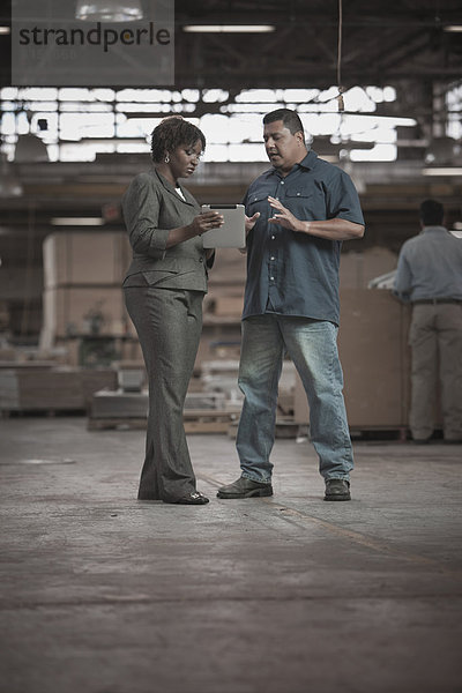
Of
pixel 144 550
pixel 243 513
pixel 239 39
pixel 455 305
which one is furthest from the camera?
pixel 239 39

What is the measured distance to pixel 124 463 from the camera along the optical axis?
22.4ft

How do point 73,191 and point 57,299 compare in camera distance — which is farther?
point 73,191

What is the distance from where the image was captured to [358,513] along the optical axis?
170 inches

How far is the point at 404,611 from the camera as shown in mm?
2508

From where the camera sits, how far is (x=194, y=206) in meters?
4.80

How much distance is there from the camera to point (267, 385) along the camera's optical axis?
4.89 m

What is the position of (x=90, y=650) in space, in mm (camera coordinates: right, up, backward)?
(-294, -637, -2182)

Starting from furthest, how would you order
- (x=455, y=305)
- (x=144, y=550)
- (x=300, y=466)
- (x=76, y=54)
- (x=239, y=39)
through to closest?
(x=239, y=39), (x=76, y=54), (x=455, y=305), (x=300, y=466), (x=144, y=550)

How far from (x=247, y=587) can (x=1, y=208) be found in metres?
22.0

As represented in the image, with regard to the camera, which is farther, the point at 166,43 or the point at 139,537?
the point at 166,43

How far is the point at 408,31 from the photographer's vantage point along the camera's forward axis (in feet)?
62.2

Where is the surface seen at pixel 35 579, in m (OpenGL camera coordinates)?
(-0.55, -0.65, -2.93)

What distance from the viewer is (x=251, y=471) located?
4895 mm

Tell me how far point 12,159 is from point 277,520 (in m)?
14.6

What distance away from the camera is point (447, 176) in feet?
66.0

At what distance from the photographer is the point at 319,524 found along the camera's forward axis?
3941 mm

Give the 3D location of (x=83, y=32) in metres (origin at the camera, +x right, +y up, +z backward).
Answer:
(-1.54, 3.29, -10.93)

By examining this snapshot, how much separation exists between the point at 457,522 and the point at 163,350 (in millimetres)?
1450

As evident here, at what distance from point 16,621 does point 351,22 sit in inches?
532

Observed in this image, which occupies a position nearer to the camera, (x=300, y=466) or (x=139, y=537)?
(x=139, y=537)

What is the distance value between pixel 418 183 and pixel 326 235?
53.7 ft

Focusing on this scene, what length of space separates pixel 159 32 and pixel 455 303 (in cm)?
656
